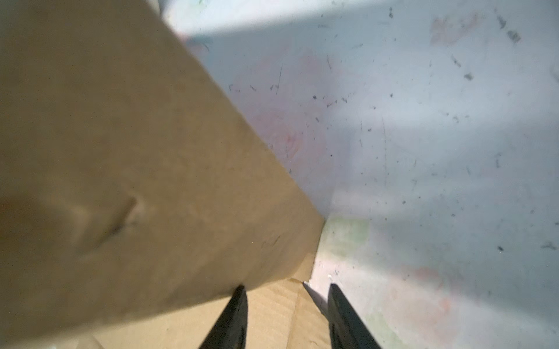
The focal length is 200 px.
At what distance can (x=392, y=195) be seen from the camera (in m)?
0.144

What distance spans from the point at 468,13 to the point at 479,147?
93 mm

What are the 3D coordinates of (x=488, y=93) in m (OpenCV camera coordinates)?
(0.134, -0.056, 0.130)

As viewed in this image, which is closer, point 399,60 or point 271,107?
point 399,60

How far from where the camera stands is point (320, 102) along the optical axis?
175 mm

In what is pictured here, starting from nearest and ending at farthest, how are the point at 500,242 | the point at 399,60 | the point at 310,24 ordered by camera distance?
the point at 500,242 → the point at 399,60 → the point at 310,24

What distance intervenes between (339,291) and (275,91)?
173mm

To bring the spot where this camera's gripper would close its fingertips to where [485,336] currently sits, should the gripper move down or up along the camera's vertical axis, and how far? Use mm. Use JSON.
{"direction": "down", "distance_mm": 34}

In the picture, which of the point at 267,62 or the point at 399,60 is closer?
the point at 399,60

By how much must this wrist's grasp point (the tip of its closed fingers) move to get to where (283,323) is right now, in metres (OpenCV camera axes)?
(0.000, 0.057, 0.067)

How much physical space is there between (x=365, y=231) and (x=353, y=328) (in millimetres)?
89

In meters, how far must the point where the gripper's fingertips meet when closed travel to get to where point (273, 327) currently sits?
0.089

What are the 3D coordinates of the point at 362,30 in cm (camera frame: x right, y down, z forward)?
(6.7, -12.3, 17.0)

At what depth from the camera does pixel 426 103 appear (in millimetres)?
143

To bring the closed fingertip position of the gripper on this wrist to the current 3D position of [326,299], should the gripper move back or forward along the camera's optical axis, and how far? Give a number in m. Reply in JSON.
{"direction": "forward", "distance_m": 0.056}

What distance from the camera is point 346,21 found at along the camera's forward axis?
17.7 cm

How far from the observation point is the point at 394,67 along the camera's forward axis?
0.510 feet

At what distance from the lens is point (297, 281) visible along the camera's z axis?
0.158 m

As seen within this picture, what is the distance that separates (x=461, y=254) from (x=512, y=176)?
0.176 feet

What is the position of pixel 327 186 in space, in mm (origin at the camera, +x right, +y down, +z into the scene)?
(36, 3, 162)

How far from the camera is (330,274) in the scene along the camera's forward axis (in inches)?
5.99

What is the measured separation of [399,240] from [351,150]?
7.0 cm

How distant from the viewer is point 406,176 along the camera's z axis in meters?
0.142

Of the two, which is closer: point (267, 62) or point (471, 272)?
point (471, 272)

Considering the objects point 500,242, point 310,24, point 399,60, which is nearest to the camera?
point 500,242

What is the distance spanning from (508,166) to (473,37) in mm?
88

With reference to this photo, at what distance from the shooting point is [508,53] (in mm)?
129
